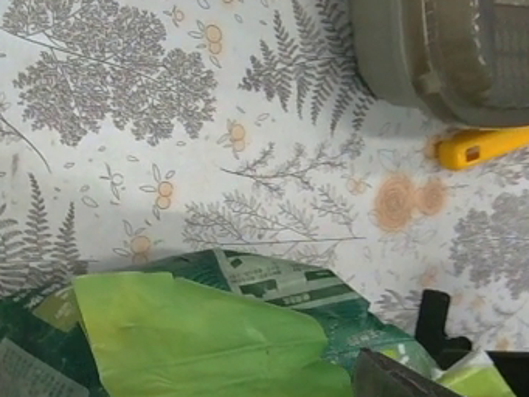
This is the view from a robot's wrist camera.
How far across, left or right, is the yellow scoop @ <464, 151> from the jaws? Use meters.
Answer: Right 0.212 m.
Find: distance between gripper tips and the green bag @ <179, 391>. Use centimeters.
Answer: Roughly 7.1 cm.
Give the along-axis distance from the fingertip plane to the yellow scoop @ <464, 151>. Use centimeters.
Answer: Roughly 29.1 cm.
